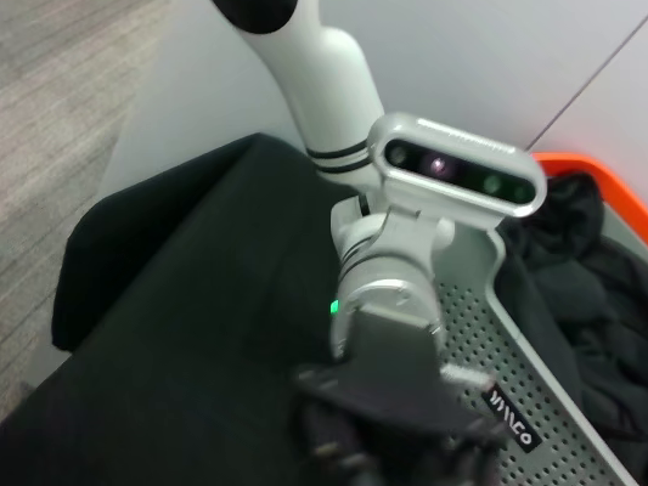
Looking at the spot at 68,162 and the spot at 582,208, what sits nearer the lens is the spot at 582,208.
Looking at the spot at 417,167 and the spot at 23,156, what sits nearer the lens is the spot at 417,167.
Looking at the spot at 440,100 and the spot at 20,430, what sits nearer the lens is the spot at 20,430.
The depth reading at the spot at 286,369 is 24.9 inches.
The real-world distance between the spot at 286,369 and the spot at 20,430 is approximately 8.4 inches.
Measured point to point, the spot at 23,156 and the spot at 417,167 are 57.2 inches apart.
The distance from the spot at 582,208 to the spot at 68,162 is 51.4 inches.
